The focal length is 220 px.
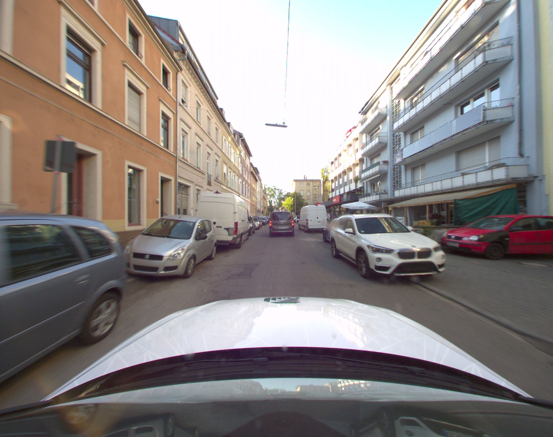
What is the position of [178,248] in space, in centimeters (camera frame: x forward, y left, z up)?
(550, 244, -74)

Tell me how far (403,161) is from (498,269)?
1352 cm

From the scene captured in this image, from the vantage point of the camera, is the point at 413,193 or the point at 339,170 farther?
the point at 339,170

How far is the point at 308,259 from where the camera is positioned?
25.9ft

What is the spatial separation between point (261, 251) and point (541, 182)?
469 inches

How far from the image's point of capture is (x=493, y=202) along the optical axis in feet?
30.0

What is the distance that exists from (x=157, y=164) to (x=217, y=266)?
7.12 meters

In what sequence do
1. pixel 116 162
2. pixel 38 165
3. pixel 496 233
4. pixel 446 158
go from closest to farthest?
pixel 38 165 → pixel 496 233 → pixel 116 162 → pixel 446 158

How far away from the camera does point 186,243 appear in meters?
5.80

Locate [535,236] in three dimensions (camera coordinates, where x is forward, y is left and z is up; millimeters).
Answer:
(6982, -8364, -587)

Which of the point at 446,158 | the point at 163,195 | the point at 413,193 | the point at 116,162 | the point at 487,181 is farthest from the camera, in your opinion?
the point at 413,193

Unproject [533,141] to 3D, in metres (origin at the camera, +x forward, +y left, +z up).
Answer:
(8.85, -10.64, 3.14)

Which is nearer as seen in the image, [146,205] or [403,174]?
[146,205]

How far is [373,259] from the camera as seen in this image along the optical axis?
5040 millimetres

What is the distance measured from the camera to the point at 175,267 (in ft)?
17.7

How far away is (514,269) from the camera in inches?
217

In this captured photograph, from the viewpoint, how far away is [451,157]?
43.6 ft

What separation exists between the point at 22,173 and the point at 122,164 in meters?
3.47

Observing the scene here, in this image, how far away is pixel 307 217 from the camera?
768 inches

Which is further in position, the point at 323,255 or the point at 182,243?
the point at 323,255

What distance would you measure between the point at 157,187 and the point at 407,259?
11.1 metres

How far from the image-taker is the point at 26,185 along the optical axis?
539cm

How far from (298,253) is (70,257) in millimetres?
7449
